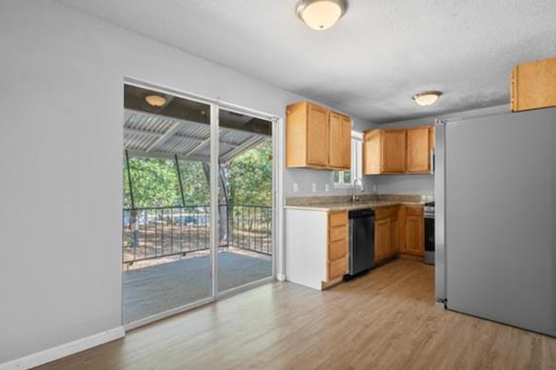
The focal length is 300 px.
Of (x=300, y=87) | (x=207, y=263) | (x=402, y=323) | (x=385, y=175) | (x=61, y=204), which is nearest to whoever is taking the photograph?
(x=61, y=204)

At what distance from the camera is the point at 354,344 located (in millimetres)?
2332

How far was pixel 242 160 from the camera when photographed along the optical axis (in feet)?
12.2

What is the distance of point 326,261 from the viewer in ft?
11.7

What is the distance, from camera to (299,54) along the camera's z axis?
9.76 feet

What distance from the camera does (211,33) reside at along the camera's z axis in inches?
100

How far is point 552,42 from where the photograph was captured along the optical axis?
2.73 meters

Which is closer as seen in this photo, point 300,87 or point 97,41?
point 97,41

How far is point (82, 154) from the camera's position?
224 centimetres

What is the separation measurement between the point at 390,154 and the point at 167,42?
435 cm

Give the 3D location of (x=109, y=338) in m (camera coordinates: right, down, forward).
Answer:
(-1.33, 1.21, 2.34)

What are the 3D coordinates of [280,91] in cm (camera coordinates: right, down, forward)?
(3, -125, 397)

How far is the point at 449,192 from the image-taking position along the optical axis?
2978 millimetres

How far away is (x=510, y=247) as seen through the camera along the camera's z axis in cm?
265

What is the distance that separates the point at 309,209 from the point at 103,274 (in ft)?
7.54

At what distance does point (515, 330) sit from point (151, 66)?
12.8 feet

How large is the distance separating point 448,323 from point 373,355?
3.21 feet

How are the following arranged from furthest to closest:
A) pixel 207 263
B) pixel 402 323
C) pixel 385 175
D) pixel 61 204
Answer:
1. pixel 385 175
2. pixel 207 263
3. pixel 402 323
4. pixel 61 204

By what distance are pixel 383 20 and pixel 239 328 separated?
2.79m

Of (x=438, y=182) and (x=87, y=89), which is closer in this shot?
(x=87, y=89)

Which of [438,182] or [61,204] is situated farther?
[438,182]

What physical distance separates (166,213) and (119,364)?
4.54 feet

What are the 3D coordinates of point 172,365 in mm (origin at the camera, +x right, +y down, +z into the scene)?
(-714, 1222, 2033)
